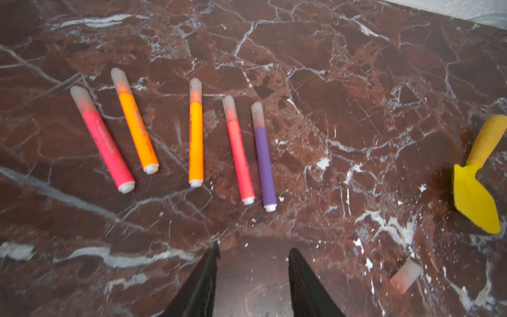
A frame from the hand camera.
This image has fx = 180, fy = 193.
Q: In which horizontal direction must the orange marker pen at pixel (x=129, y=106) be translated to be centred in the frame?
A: Right
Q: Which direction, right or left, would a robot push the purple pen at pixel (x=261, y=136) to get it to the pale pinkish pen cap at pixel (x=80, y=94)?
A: Left
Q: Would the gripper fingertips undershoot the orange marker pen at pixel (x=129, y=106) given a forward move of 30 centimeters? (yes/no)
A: No
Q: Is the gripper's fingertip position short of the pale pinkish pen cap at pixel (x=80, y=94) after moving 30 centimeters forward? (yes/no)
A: No
